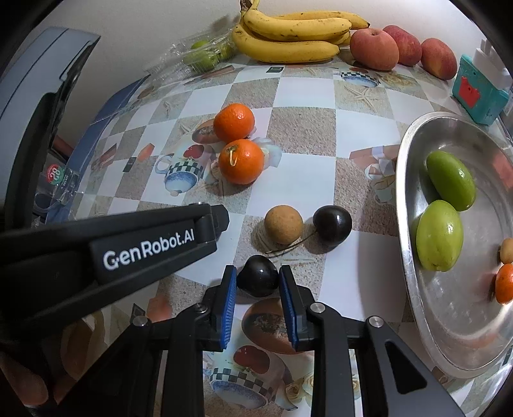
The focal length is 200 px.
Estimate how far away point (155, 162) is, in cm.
21.3
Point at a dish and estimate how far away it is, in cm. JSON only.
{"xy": [406, 225], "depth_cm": 9.1}
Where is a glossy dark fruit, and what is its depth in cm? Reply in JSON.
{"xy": [258, 280], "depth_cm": 11.5}
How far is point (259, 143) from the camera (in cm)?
17.7
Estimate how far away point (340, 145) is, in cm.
15.3
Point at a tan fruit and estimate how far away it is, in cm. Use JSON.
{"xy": [284, 225], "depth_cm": 12.3}
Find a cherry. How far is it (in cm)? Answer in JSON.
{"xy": [332, 226], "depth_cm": 11.8}
